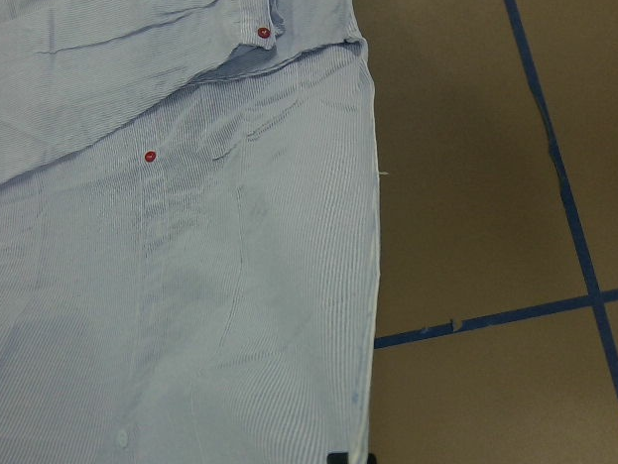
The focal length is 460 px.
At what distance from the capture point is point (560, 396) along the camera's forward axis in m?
0.407

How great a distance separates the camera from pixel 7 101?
0.514 metres

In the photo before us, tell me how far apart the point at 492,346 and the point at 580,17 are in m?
0.321

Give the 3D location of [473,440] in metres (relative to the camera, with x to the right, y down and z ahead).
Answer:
(0.151, 0.192, 0.420)

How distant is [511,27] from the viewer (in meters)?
0.442

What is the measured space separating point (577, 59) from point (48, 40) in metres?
0.560

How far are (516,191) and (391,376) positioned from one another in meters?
0.211

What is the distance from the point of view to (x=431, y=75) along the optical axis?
0.454 metres

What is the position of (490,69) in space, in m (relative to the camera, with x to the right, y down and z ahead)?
(0.176, -0.157, 0.443)

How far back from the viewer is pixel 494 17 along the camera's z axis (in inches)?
17.54

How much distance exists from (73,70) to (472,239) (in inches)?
18.00

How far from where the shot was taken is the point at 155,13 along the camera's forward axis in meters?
0.486

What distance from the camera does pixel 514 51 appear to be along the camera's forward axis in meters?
0.439

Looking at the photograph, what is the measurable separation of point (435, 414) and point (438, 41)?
0.362 meters

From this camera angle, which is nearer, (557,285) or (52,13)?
(557,285)

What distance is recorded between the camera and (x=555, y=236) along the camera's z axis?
1.377 ft

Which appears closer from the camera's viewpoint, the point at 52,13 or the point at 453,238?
the point at 453,238

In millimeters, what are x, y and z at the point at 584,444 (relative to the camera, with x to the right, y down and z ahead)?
(243, 188, 400)

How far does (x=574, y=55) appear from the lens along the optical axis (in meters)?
0.428

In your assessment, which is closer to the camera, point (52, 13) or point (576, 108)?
point (576, 108)

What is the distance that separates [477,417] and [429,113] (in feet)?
0.958
